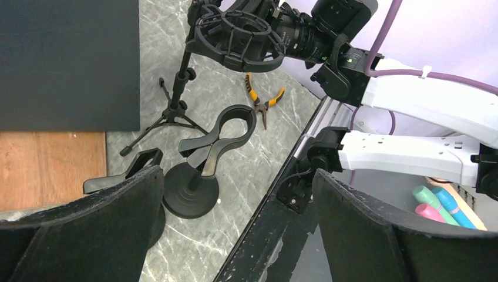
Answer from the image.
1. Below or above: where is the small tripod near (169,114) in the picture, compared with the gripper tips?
above
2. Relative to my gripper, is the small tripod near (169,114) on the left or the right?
left
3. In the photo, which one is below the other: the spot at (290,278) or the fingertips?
the spot at (290,278)
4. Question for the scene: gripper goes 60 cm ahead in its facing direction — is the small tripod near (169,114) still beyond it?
no
